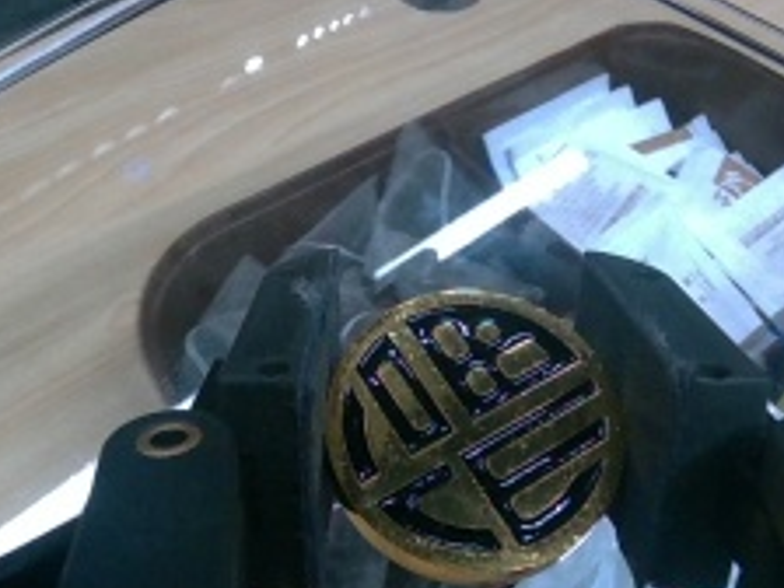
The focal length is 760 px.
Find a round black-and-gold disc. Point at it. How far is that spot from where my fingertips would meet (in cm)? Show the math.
Where the fingertips would meet: at (453, 341), depth ≈ 11.4 cm
Round black-and-gold disc: at (470, 432), depth ≈ 8.9 cm
Forward = object depth − fingertip depth = 8.9 − 11.4 = -2.5 cm
Right of the fingertips ≈ 0.0 cm
Down from the fingertips ≈ 0.9 cm
Distance = √(forward² + right² + down²) = √((-2.5)² + 0.0² + 0.9²) = 2.7 cm
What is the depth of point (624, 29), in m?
0.299
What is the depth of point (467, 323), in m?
0.098
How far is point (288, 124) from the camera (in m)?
0.349
